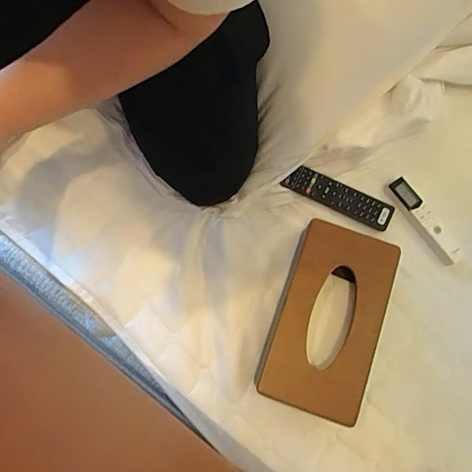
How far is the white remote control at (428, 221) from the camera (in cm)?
62.6
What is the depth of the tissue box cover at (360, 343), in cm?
56.1
